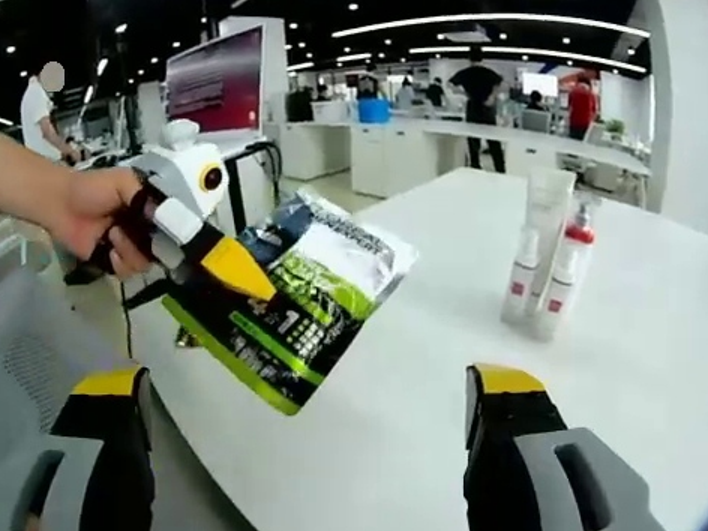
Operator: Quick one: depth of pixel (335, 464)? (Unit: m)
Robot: 0.219
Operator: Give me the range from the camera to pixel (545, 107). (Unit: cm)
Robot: 341.0
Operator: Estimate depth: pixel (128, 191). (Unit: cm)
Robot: 19.2
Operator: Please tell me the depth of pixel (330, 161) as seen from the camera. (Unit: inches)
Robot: 152.2
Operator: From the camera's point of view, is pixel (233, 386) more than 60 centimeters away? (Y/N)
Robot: N
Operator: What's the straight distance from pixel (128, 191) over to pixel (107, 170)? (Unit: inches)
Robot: 1.2
